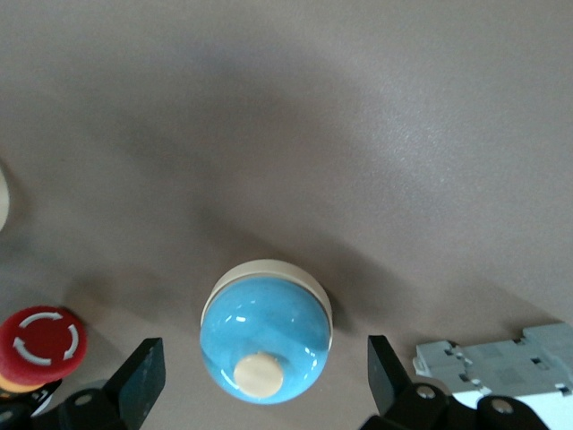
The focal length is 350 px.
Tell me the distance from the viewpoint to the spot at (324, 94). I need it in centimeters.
14.3
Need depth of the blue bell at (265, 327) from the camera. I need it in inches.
5.4
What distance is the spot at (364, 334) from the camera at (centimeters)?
17.1
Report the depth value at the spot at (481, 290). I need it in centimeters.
16.1
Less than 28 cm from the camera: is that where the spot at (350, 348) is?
Yep.
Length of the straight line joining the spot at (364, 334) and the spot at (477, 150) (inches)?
3.9
